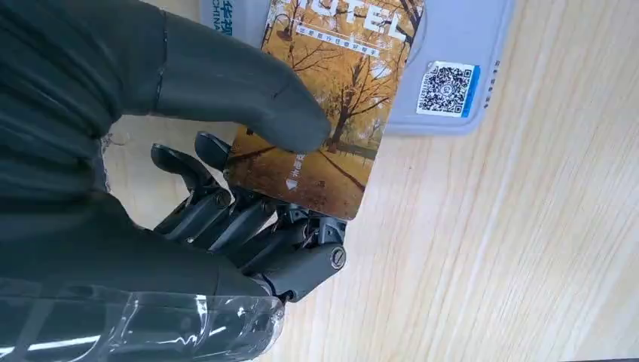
Query: the grey-blue card sensor near 460,75 vs the orange hotel card near 332,99, which is further away
Result: The grey-blue card sensor.
Query: Estimate depth: the point at 417,303. No need to be exact. Spell it out.
Result: Twenty-three centimetres.
Query: Estimate how far from the lens the point at 559,296 is. No need to be exact. Spell it out.
Result: Twenty-five centimetres.
Query: Give the depth of the point at 396,130 relative to the camera. No need to be exact. Spell it out.
Result: Fifteen centimetres.
Query: Is the point at 350,167 farther from the camera than the point at 523,305? (yes/no)
Result: No.
Query: Estimate the distance from the camera to the point at 355,125. No need to be exact. Spell it out.
Result: Twelve centimetres.
